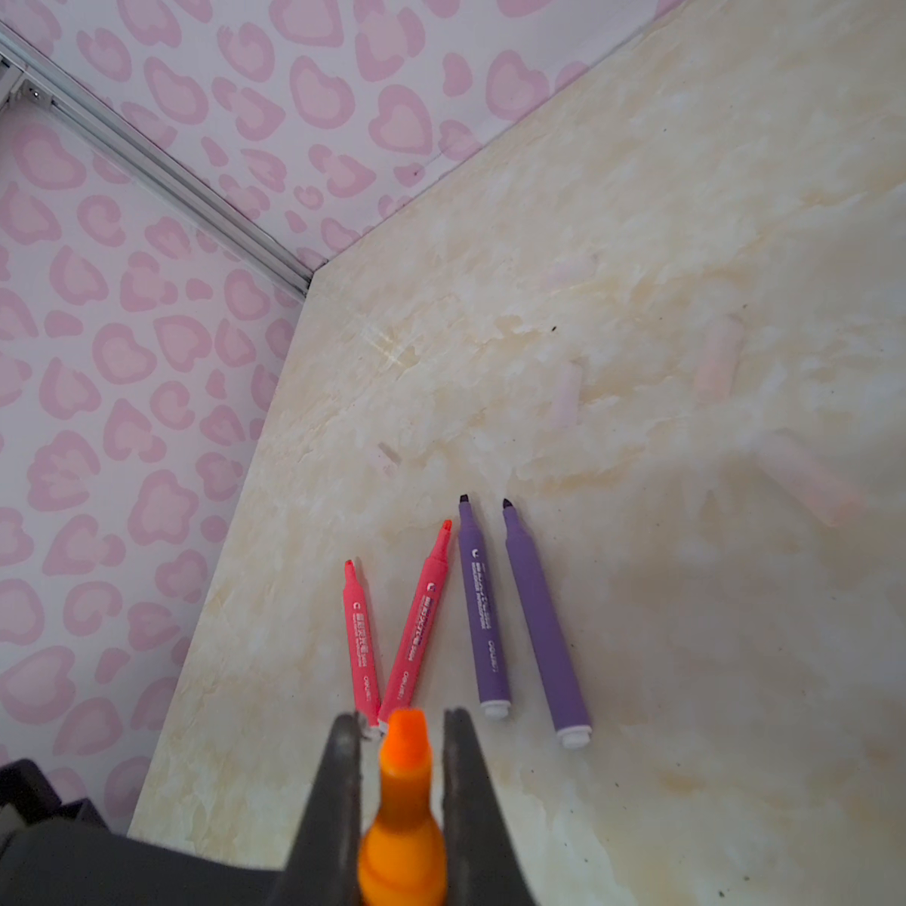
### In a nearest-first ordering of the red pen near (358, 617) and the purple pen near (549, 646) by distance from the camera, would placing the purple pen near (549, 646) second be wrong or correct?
wrong

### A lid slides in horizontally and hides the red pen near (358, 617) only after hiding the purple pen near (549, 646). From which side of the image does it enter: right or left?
right

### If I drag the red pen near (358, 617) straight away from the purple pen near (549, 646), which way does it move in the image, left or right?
left

